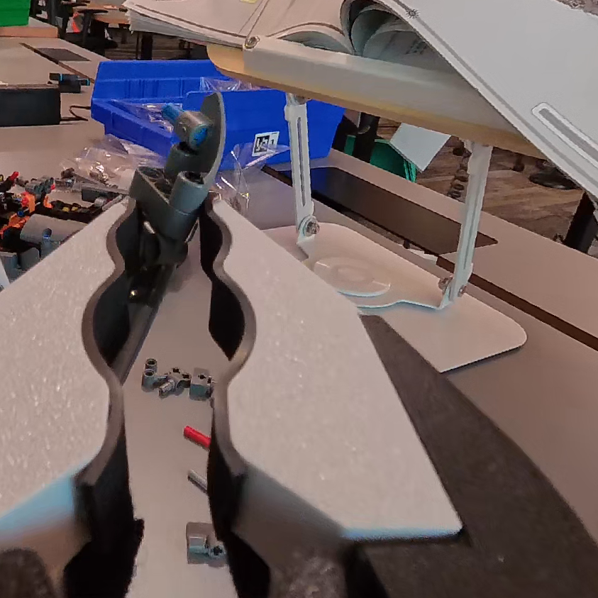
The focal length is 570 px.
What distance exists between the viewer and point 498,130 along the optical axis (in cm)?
34.2

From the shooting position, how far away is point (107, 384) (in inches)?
3.07

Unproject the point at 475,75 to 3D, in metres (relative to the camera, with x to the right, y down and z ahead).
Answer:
(0.083, -0.113, 0.305)

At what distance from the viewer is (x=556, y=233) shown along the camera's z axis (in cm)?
311.1

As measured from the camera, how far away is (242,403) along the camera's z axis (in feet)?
0.262

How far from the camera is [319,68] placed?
376 mm

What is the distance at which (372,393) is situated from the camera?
0.086 m

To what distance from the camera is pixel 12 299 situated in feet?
0.292

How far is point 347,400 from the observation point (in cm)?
8.4

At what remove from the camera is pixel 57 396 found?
7.5 cm
